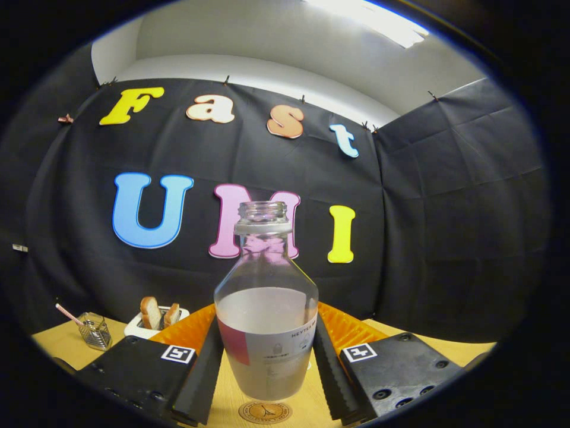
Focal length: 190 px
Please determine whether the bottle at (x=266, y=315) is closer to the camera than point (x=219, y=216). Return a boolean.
true
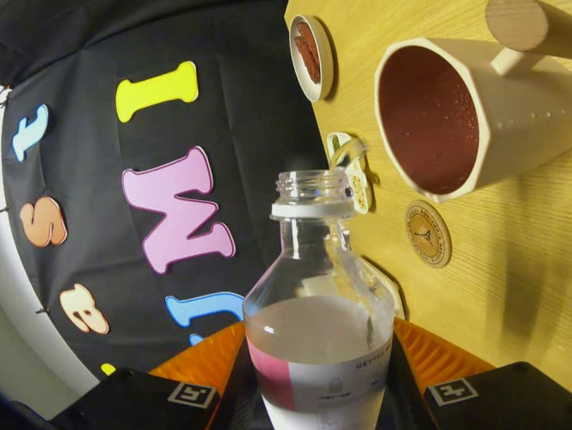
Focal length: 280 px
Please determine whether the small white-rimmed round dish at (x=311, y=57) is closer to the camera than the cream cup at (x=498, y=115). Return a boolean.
false
